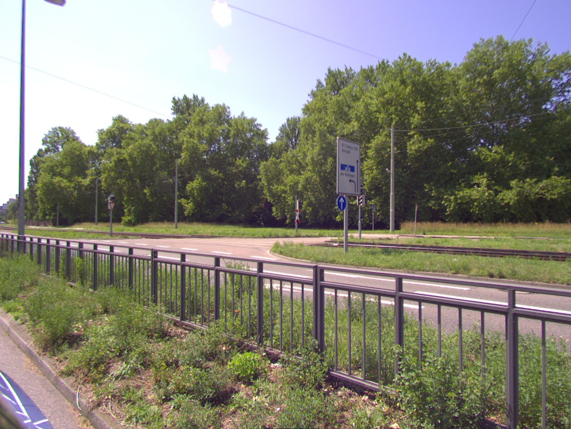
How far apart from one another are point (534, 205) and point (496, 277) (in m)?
35.0

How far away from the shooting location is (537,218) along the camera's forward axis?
38.1 m

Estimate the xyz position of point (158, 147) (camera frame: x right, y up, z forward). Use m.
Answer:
(-24.85, 12.76, 70.64)

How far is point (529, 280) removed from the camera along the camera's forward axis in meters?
8.81

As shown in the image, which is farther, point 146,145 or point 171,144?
point 171,144

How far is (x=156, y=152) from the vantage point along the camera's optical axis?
225 feet

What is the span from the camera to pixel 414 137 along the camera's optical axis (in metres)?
39.9

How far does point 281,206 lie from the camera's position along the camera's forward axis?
54092 millimetres

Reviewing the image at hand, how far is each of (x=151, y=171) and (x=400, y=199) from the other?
46.8m

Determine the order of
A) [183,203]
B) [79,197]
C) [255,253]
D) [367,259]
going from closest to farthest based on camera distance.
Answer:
[367,259], [255,253], [183,203], [79,197]

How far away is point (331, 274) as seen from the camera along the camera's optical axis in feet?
35.3

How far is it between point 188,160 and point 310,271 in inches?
2363

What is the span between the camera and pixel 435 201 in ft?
130

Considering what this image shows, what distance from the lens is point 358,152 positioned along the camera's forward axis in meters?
14.4

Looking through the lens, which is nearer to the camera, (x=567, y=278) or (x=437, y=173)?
(x=567, y=278)

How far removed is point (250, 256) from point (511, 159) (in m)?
34.7

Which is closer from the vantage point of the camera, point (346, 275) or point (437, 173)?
point (346, 275)

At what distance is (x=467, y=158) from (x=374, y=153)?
1291 centimetres

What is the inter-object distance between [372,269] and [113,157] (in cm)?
6709

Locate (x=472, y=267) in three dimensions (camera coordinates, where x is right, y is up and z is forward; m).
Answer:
(5.33, -1.46, 10.01)

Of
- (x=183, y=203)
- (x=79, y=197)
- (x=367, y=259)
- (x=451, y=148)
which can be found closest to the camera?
(x=367, y=259)

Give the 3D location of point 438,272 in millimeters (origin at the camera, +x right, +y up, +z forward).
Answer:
(4481, -1642, 10359)

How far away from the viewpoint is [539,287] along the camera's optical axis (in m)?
8.50
